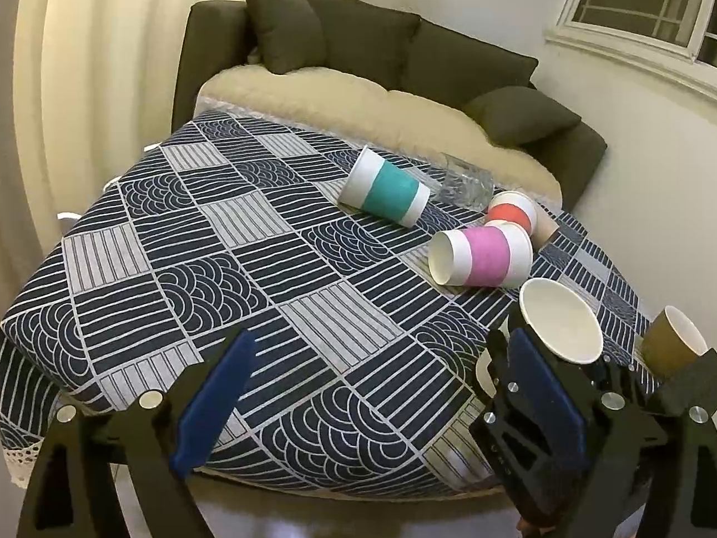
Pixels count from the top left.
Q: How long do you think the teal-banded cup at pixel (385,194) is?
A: 9.3 cm.
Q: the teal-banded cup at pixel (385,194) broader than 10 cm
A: No.
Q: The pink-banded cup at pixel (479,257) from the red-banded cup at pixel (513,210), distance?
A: 13.1 cm.
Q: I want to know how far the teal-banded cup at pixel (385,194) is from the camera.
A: 37.5 cm.
